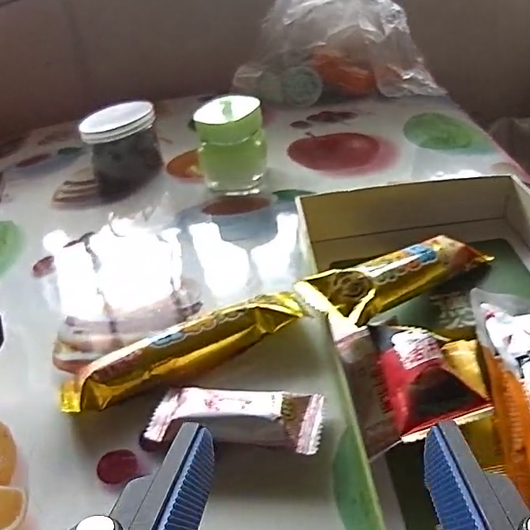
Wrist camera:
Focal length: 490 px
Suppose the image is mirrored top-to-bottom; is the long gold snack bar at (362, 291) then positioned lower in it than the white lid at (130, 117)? No.
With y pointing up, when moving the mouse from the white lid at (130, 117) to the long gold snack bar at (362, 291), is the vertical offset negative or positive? Negative.
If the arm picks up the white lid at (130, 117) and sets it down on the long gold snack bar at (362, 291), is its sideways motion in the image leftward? No.
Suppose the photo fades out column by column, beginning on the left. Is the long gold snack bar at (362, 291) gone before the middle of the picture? No.
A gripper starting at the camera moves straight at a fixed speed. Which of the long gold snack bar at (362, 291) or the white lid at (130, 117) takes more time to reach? The white lid.
